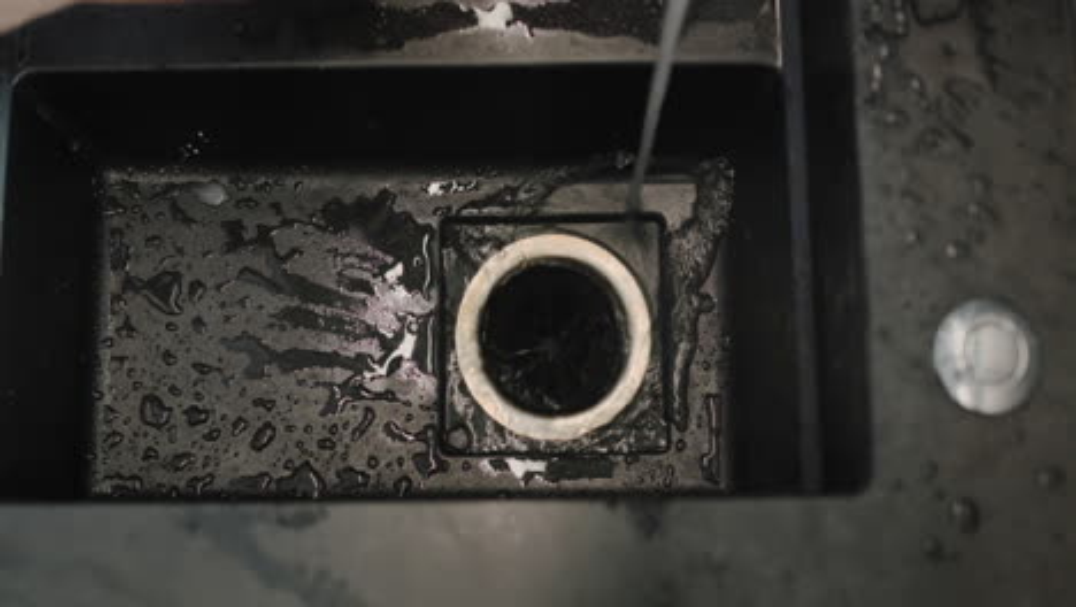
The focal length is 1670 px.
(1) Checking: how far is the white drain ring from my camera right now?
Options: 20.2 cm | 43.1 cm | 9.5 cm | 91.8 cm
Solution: 91.8 cm
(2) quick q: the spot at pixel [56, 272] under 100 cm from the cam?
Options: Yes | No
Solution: Yes
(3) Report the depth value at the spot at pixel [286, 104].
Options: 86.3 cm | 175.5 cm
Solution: 86.3 cm
